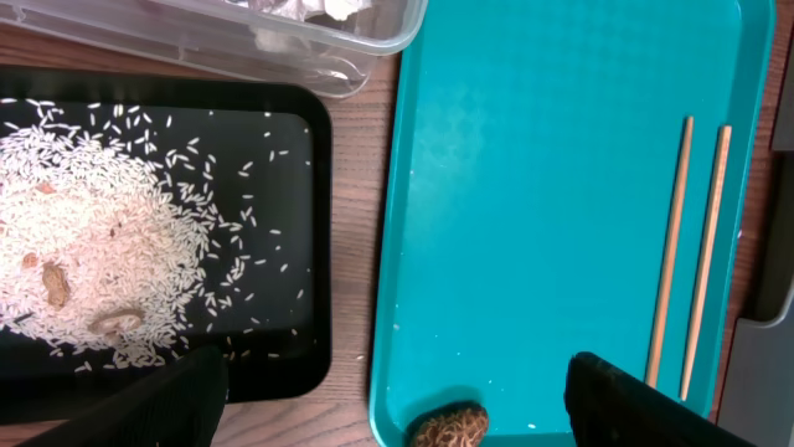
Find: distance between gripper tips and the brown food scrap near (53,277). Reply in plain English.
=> The distance from the fingertips to the brown food scrap near (53,277) is 9.8 inches.
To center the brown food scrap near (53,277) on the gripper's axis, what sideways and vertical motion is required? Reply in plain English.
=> Aligning the claw with the brown food scrap near (53,277) in the end effector's frame takes 8.0 inches to the left and 2.4 inches down.
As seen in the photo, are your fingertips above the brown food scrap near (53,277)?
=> No.
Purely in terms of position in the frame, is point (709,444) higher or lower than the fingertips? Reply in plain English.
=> Point (709,444) is lower in the frame.
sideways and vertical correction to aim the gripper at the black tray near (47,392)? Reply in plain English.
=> The sideways and vertical offset from the gripper's axis to the black tray near (47,392) is 8.3 inches to the left and 4.9 inches down.
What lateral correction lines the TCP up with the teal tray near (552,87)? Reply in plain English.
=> The lateral move that lines the hand up with the teal tray near (552,87) is 4.6 inches to the right.
